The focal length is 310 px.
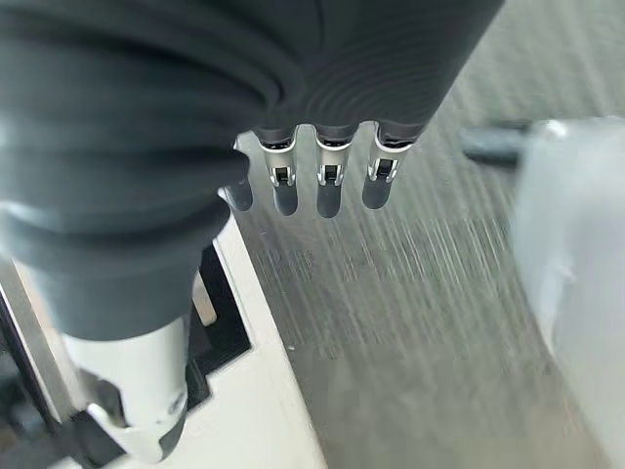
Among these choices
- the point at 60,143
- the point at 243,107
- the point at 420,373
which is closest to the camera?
the point at 60,143

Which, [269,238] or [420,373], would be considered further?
[269,238]

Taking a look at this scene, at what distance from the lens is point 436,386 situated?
746 mm

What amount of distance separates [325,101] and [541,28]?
0.600 metres

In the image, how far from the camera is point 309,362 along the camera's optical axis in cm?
101.7

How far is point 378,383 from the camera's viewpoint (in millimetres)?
858

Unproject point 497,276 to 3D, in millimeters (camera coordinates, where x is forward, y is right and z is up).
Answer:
(597, 386, -52)

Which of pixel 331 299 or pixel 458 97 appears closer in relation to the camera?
pixel 458 97

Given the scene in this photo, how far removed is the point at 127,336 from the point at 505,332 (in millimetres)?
722

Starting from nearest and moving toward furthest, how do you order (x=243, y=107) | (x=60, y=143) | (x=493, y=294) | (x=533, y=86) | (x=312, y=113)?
(x=60, y=143) < (x=243, y=107) < (x=312, y=113) < (x=533, y=86) < (x=493, y=294)

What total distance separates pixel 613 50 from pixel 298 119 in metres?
0.596

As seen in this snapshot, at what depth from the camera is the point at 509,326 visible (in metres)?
0.609

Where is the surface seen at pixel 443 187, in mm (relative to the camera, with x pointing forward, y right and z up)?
(613, 291, 123)

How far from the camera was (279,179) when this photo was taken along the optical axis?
17.9 centimetres

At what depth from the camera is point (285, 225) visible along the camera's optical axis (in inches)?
35.90

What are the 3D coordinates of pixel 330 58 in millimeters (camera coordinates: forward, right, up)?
(65, 7, 40)

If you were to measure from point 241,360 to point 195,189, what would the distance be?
95.2 centimetres

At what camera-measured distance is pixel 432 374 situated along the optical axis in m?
0.746

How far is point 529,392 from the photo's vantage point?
2.021 feet

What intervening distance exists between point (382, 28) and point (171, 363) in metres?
0.095

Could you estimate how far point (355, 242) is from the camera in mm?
778

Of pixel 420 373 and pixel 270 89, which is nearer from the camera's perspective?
pixel 270 89

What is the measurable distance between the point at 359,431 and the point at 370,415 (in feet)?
0.290
